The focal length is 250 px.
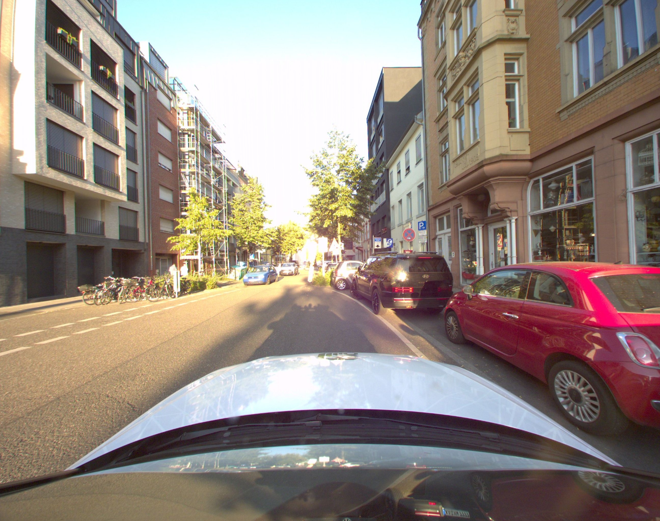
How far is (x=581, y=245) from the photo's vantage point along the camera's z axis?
7.36 metres

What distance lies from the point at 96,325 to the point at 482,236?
42.5ft

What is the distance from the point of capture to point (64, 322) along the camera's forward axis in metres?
7.28

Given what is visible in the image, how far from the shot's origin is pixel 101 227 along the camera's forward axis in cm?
1535

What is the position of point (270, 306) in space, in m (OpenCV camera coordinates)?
(-2.18, 1.59, 8.39)

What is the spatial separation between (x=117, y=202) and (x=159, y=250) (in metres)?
5.07

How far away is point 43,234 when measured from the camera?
12038mm

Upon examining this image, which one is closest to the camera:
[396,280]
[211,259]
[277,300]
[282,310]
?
[396,280]

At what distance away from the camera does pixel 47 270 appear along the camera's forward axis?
12744mm

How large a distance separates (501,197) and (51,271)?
20.9 m

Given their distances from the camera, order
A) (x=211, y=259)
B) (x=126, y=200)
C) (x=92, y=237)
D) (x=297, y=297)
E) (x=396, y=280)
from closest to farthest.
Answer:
(x=396, y=280), (x=297, y=297), (x=92, y=237), (x=126, y=200), (x=211, y=259)

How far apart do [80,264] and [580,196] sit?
75.0ft

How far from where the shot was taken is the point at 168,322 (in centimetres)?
661

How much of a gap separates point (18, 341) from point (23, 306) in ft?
26.5

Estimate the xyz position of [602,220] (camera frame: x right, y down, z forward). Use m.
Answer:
(6.22, -0.89, 5.74)

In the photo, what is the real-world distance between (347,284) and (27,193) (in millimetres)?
15799

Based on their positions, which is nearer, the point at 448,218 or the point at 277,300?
the point at 277,300

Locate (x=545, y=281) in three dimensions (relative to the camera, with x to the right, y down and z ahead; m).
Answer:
(2.36, 0.25, 2.77)

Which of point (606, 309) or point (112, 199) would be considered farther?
point (112, 199)

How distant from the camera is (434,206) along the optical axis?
13.9 metres

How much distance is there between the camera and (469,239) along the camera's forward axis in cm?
1223

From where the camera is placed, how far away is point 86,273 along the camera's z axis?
48.8ft

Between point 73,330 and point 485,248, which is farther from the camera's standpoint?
point 485,248
